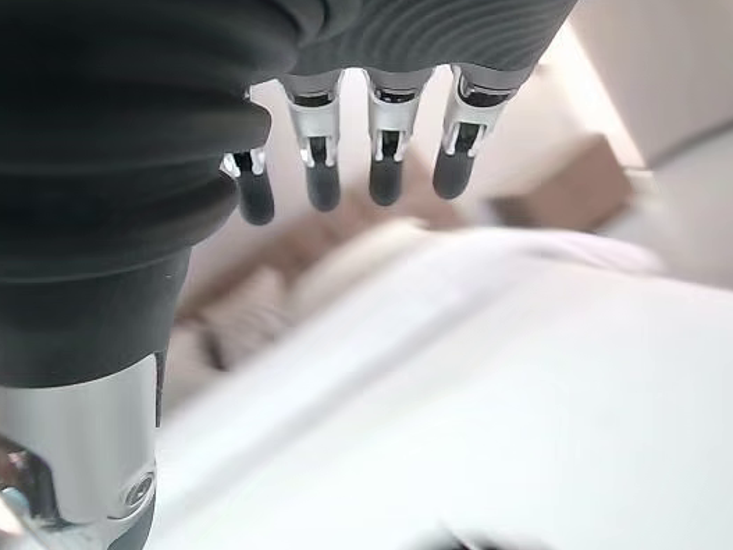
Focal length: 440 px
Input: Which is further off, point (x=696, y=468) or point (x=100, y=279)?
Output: point (x=696, y=468)
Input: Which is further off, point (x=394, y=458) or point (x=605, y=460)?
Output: point (x=394, y=458)
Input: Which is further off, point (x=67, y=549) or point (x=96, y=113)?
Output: point (x=67, y=549)
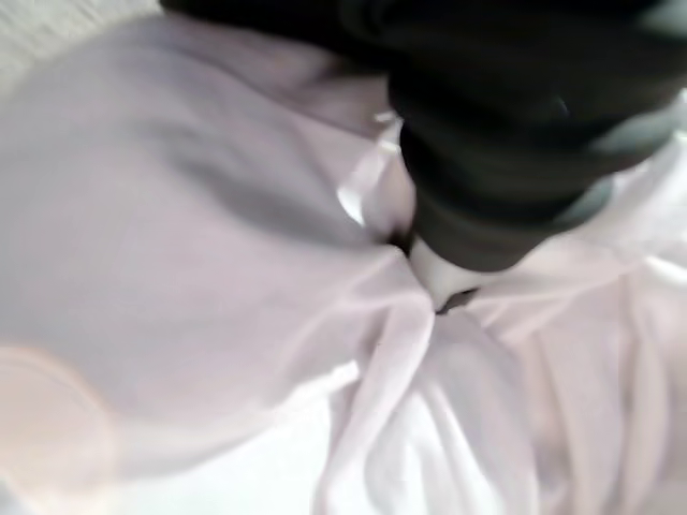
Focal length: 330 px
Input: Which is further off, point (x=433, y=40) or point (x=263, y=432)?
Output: point (x=263, y=432)
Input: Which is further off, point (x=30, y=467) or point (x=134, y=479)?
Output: point (x=30, y=467)
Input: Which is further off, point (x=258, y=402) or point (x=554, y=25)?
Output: point (x=258, y=402)
